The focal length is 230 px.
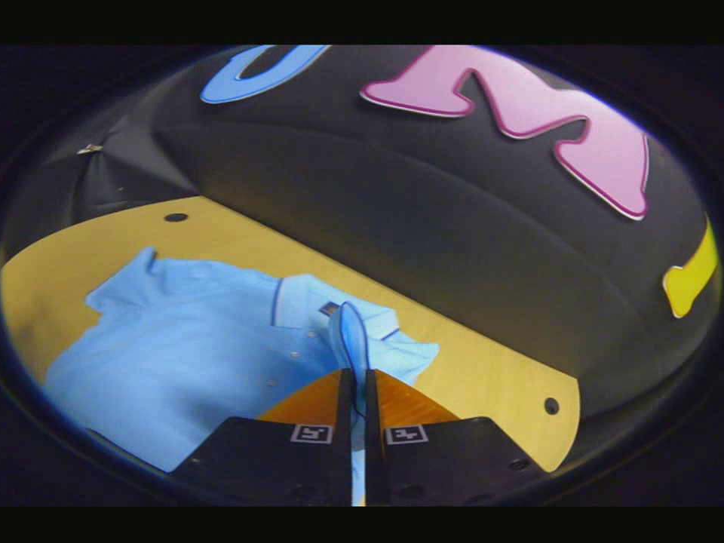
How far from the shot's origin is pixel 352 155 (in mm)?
267

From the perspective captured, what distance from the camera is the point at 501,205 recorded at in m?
0.22

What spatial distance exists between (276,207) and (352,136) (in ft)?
0.71

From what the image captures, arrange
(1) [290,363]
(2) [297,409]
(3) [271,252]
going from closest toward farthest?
1. (2) [297,409]
2. (1) [290,363]
3. (3) [271,252]

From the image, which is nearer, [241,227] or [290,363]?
[290,363]

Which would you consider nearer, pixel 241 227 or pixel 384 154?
pixel 384 154

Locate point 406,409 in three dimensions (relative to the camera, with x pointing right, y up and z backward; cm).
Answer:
(2.2, -7.2, -8.6)

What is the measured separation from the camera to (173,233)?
1.011 feet

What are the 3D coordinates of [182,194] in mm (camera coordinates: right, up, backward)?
(-504, 267, -440)

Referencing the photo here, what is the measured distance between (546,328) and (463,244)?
23.2 centimetres

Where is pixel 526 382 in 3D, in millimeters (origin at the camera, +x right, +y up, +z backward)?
(341, -245, -308)

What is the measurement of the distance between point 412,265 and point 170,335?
34.0 cm

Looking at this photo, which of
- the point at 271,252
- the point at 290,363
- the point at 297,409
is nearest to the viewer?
the point at 297,409

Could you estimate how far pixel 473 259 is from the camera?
0.936 feet

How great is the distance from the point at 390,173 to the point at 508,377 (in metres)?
0.43

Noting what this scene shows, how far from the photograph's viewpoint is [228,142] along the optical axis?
0.33m

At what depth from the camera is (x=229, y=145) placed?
0.33 meters

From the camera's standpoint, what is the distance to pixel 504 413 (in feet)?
0.75

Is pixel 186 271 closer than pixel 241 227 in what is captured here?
Yes

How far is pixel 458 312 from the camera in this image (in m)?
0.35

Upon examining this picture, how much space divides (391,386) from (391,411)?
28 millimetres

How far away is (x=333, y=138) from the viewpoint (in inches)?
10.14

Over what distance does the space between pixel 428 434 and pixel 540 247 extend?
283 millimetres
